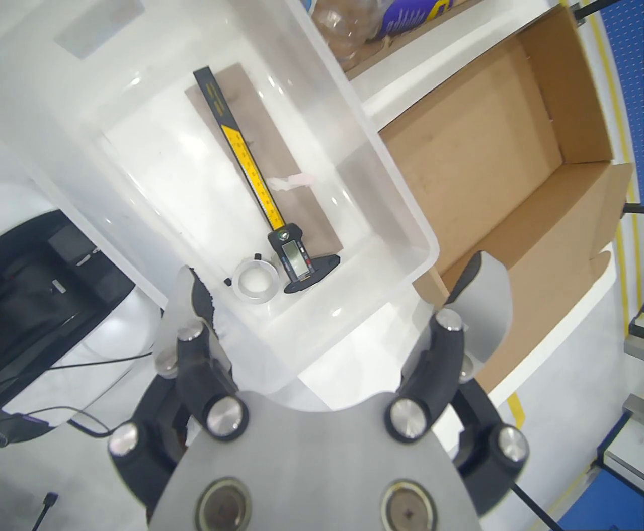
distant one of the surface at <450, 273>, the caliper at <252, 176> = surface at <450, 273>
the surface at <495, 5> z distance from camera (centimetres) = 27.3
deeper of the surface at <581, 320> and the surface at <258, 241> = surface at <581, 320>
